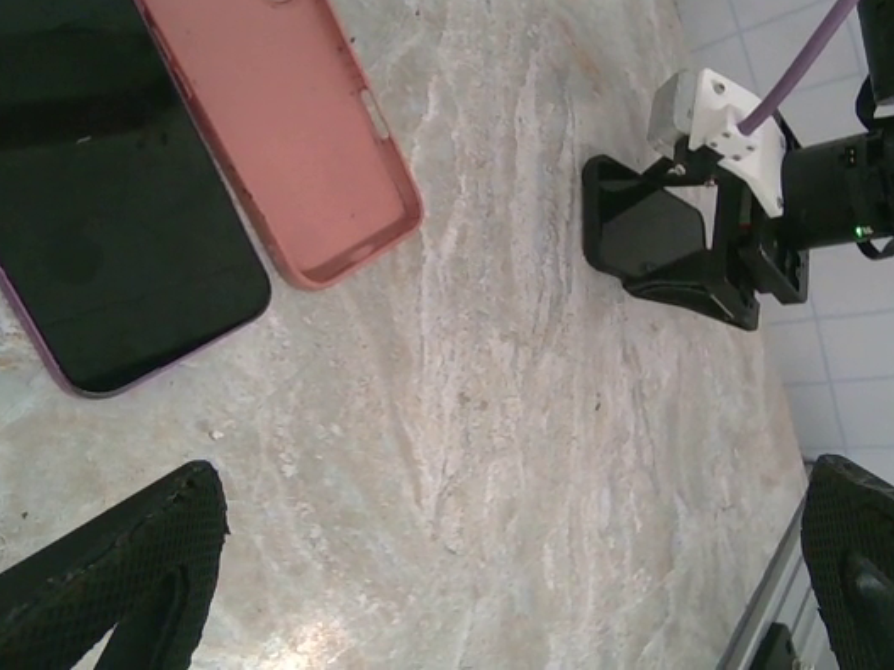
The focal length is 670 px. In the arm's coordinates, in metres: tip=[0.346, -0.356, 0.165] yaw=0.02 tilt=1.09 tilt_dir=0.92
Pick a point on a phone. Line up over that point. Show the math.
Phone: pixel (83, 146)
Where the gripper would land: (109, 479)
Error right in the picture ~ -0.024 m
Error up in the picture ~ 0.095 m
Picture right, in the arm's axes = (cos(yaw), sin(yaw)) = (cos(0.02), sin(0.02)) = (1.000, 0.020)
Picture up, in the arm's axes = (-sin(yaw), cos(yaw)) = (-0.020, 1.000)
Move = error right * picture right + error up * picture up = -0.024 * (1.000, 0.020) + 0.095 * (-0.020, 1.000) = (-0.026, 0.095) m
Goal = tip + move = (0.346, -0.356) + (-0.026, 0.095) = (0.320, -0.261) m
Distance to move = sqrt((-0.026)**2 + 0.095**2) = 0.098 m
Already lined up (within 0.02 m)? 0.098 >= 0.02, so no
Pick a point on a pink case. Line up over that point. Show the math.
Pink case: pixel (260, 75)
Where the gripper would land: (109, 479)
Error right in the picture ~ 0.030 m
Error up in the picture ~ 0.147 m
Picture right, in the arm's axes = (cos(yaw), sin(yaw)) = (cos(0.02), sin(0.02)) = (1.000, 0.020)
Picture up, in the arm's axes = (-sin(yaw), cos(yaw)) = (-0.020, 1.000)
Move = error right * picture right + error up * picture up = 0.030 * (1.000, 0.020) + 0.147 * (-0.020, 1.000) = (0.027, 0.148) m
Goal = tip + move = (0.346, -0.356) + (0.027, 0.148) = (0.373, -0.208) m
Distance to move = sqrt(0.027**2 + 0.148**2) = 0.150 m
Already lined up (within 0.02 m)? 0.150 >= 0.02, so no
